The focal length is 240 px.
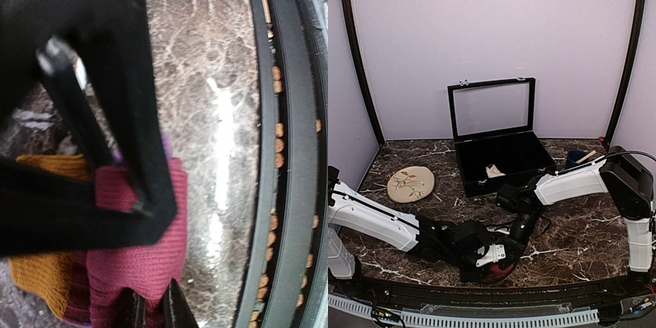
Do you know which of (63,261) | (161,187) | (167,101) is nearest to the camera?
(161,187)

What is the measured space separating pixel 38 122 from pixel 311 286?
0.18 metres

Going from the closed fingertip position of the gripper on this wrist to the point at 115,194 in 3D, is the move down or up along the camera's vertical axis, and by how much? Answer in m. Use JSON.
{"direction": "up", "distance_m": 0.043}

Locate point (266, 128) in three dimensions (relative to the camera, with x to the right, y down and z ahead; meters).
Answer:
(0.055, -0.019, 0.117)

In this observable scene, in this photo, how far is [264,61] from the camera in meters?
0.12

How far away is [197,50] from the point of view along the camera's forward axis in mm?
121

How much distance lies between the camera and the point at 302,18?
0.422ft

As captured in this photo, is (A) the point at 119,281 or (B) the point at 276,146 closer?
(A) the point at 119,281

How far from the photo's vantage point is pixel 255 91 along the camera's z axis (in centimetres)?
11.9

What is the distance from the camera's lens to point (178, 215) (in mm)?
83

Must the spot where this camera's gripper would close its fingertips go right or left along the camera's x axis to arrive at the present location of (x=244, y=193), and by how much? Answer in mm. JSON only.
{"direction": "right", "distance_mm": 44}

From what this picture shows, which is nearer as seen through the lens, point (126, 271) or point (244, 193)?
point (126, 271)

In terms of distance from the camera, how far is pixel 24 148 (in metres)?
0.11

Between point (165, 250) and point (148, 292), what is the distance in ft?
0.06

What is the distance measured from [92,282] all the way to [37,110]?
0.09m

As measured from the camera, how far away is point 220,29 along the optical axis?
12.3 centimetres

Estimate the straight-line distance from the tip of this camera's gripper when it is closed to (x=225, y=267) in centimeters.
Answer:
3.9

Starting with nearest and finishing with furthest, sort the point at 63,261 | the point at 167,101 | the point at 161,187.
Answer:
the point at 161,187 → the point at 63,261 → the point at 167,101

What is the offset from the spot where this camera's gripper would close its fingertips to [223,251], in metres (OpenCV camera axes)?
(0.034, -0.009, 0.019)

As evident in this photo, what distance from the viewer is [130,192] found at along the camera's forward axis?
0.228 feet

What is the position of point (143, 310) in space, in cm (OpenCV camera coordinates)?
(-0.6, 4.9, 6.7)

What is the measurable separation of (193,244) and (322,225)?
7.9cm

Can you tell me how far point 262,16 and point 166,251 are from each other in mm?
152

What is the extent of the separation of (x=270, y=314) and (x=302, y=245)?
0.04m

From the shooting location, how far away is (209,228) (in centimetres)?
11.0

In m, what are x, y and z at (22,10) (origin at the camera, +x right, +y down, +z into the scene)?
(-0.020, -0.023, 0.025)
